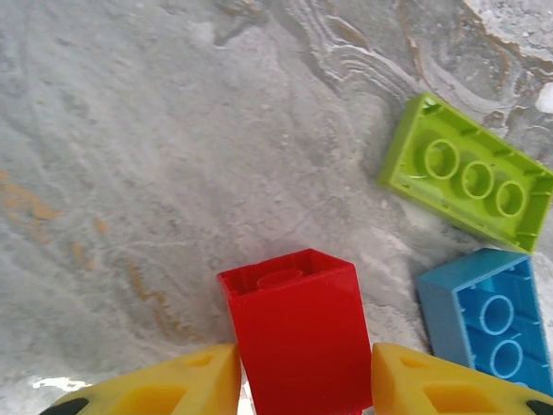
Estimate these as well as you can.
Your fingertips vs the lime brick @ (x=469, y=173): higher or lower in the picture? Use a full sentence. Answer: In the picture, the fingertips appear lower than the lime brick @ (x=469, y=173).
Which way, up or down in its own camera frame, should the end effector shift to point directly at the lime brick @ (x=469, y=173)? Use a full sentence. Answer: Judging by the wrist camera, the tool tip reaches alignment with the lime brick @ (x=469, y=173) by moving up.
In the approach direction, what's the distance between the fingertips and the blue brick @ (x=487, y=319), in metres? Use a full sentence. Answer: In the pointing direction, the distance still to close between the jaws and the blue brick @ (x=487, y=319) is 0.028 m.
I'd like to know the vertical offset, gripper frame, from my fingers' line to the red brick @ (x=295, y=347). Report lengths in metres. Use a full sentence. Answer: According to the wrist camera, the red brick @ (x=295, y=347) sits relative to the claw's center line at 0.010 m up.
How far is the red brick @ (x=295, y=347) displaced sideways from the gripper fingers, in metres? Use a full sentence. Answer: The TCP must translate sideways to align with the red brick @ (x=295, y=347), by 0.002 m to the left.
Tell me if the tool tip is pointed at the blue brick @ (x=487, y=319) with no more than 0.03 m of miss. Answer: no
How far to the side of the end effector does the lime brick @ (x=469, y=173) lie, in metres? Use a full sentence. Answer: For the fingers to line up with the lime brick @ (x=469, y=173), the hand should shift 0.057 m to the right.
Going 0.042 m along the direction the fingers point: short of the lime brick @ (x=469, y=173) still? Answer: yes
